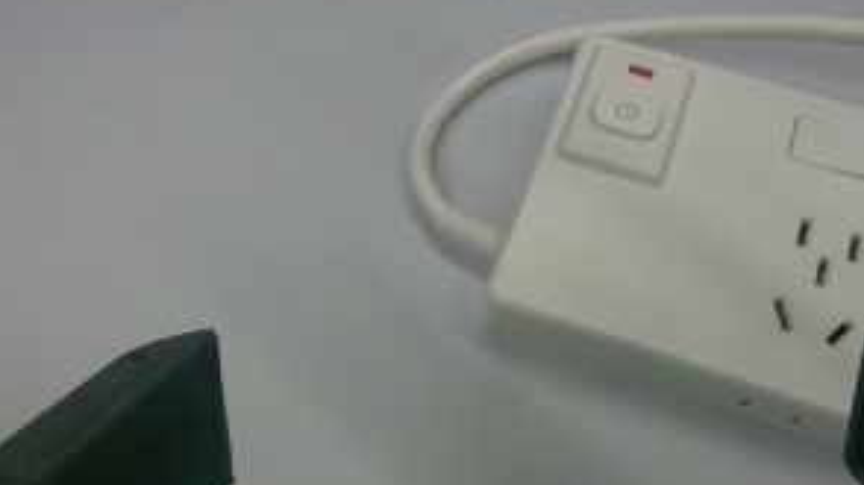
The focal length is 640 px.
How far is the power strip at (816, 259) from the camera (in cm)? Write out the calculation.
Real span ≈ 8.7 cm
Edge pixels: (772, 422), (858, 110)
Span in the image = √((858 − 772)² + (422 − 110)²) = 324 px
Depth = focal length × real span ÷ span in the image = 640 × 8.7 ÷ 324 = 17.2 cm
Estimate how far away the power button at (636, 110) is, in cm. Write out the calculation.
Real span ≈ 1.7 cm
Edge pixels: (599, 98), (660, 118)
Span in the image = √((660 − 599)² + (118 − 98)²) = 64 px
Depth = focal length × real span ÷ span in the image = 640 × 1.7 ÷ 64 = 17.0 cm
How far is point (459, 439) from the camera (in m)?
0.172
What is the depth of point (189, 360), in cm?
7.9
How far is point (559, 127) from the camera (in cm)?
17.2
